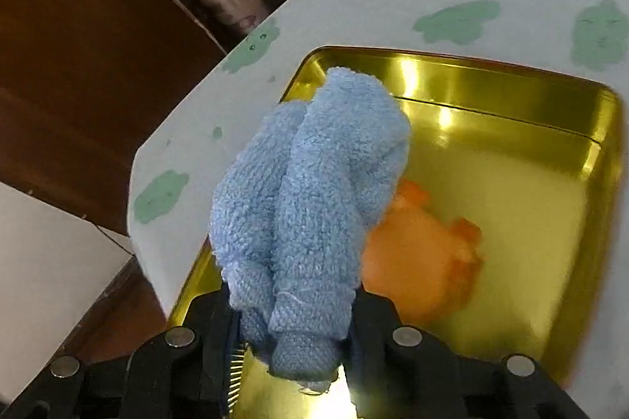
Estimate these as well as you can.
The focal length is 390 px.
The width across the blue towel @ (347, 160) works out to 24 mm.
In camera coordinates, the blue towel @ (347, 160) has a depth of 100 mm.
